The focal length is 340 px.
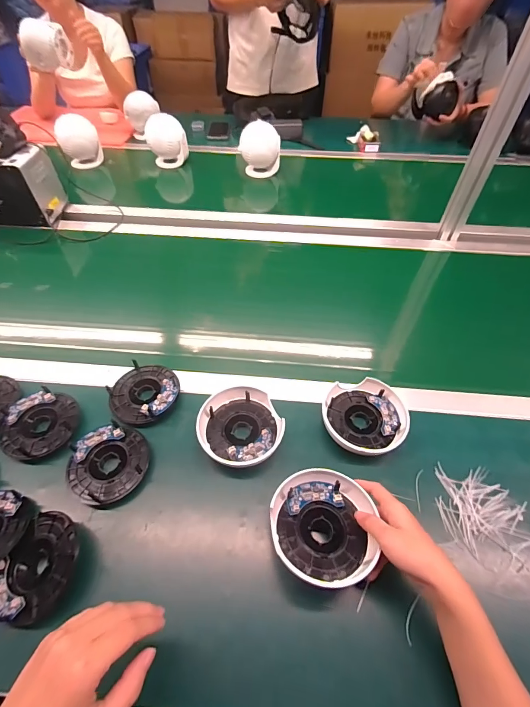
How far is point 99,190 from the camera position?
1.147 metres

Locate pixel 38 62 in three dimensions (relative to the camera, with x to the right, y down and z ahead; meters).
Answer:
(-0.705, -0.905, 1.053)

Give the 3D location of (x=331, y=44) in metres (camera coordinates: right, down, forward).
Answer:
(0.401, -1.864, 2.049)

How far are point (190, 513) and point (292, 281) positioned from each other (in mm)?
1726

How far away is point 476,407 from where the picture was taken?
561 mm

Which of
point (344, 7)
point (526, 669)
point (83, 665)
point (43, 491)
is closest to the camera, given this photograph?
point (83, 665)

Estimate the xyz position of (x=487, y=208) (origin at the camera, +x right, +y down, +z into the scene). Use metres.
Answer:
(0.859, -0.559, 1.309)

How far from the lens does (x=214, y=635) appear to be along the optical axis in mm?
352

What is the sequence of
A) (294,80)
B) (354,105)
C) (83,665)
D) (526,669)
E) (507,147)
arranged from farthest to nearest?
(354,105) > (294,80) > (507,147) > (526,669) > (83,665)

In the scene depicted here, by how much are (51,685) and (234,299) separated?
194.0 cm

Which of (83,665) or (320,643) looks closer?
(83,665)

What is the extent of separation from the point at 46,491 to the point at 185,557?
207mm

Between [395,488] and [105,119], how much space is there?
5.113ft

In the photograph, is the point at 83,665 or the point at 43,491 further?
the point at 43,491

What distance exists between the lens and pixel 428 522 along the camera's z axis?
420 mm

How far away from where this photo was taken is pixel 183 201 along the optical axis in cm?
117.2

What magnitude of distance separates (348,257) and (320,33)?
4.632 feet

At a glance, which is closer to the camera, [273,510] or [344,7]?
[273,510]

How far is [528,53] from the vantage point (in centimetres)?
56.5

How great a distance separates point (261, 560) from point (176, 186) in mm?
1129

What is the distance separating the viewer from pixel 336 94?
2.216 meters

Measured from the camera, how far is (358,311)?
1.958 metres

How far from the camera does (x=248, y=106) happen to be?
1.368 m
